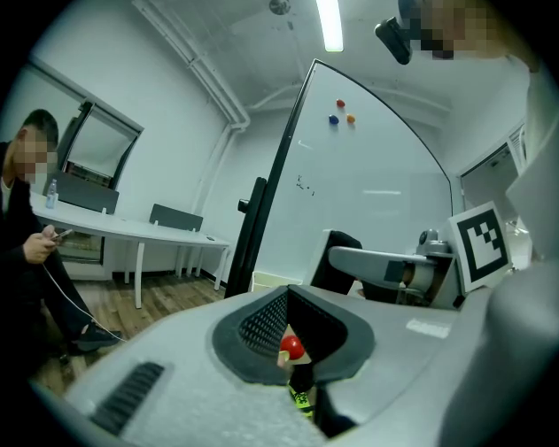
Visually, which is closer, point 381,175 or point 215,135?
point 381,175

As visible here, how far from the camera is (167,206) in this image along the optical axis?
5.107 feet

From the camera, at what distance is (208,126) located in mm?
1736

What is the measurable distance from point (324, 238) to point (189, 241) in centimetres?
168.9

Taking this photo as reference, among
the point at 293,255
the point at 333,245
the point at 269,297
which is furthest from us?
the point at 293,255

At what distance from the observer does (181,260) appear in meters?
1.82

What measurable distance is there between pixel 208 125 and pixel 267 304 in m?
2.59

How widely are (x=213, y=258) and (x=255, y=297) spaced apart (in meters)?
2.36

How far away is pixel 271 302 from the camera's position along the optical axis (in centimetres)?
8.4

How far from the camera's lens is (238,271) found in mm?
220

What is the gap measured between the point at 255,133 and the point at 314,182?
245.0cm

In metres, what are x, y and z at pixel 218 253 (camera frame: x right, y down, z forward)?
(-1.014, 0.501, 2.086)

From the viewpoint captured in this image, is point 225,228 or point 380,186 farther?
point 225,228

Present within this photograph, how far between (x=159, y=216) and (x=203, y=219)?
0.77 meters

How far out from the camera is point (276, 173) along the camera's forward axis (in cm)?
25.1

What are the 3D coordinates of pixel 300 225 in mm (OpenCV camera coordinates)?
(41, 3, 258)

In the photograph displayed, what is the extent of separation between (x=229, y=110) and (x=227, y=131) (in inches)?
15.57

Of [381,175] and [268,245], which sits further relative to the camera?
[381,175]

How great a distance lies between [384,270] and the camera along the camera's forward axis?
3.94 inches

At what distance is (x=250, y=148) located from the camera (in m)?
2.09

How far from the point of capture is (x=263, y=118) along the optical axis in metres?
2.10

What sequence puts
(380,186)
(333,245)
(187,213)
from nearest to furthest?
(333,245) → (380,186) → (187,213)

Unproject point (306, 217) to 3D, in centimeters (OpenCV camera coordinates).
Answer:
(5.4, -1.2, 26.1)
